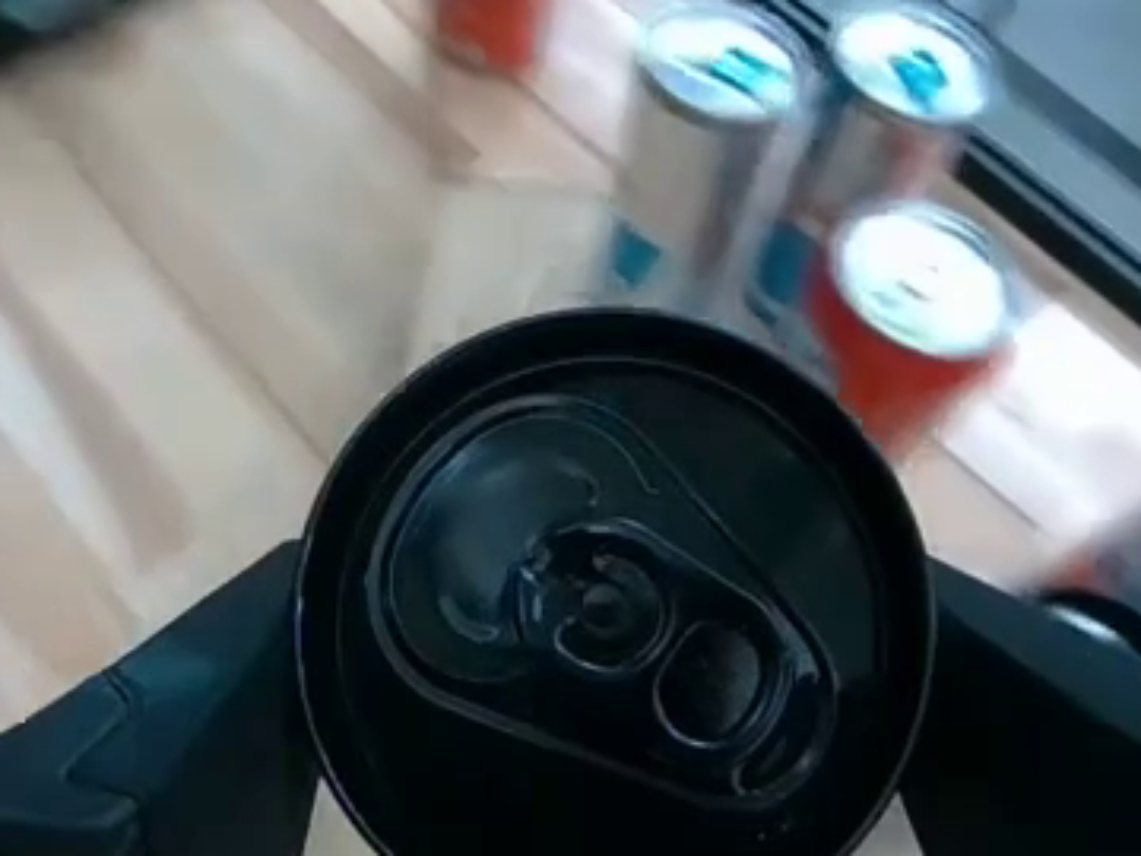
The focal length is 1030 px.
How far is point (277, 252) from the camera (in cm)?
50.1
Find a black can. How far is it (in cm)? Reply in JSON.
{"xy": [613, 600], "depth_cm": 8.9}
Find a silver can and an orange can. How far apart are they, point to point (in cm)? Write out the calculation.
Silver can: pixel (908, 52), depth ≈ 33.4 cm
Orange can: pixel (908, 286), depth ≈ 30.8 cm
Gap in the image plane ≈ 8.1 cm
Depth gap = 33.4 − 30.8 = 2.6 cm
Distance = √(gap in the image plane² + depth gap²) = √(8.1² + 2.6²) = 8.5 cm
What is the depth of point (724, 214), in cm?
36.3
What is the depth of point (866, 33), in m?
0.338
